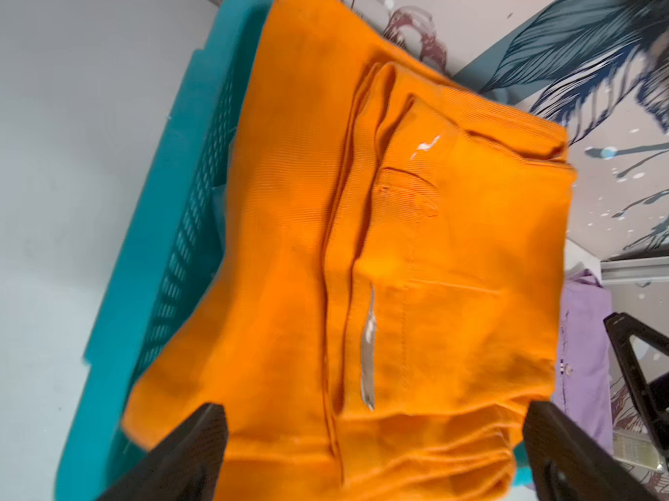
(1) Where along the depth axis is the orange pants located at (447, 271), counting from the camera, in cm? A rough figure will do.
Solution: Measured from the camera, the orange pants located at (447, 271) is 22 cm away.
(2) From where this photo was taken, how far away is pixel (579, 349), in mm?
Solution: The depth of pixel (579, 349) is 490 mm.
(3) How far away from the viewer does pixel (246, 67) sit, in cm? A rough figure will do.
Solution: The camera is separated from pixel (246, 67) by 20 cm.
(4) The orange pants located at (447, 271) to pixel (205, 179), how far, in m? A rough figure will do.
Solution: Measured in 3D, the distance from the orange pants located at (447, 271) to pixel (205, 179) is 0.16 m.
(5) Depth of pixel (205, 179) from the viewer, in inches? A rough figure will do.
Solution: The distance between the lens and pixel (205, 179) is 7 in.
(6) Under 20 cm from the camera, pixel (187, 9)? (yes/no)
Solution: no
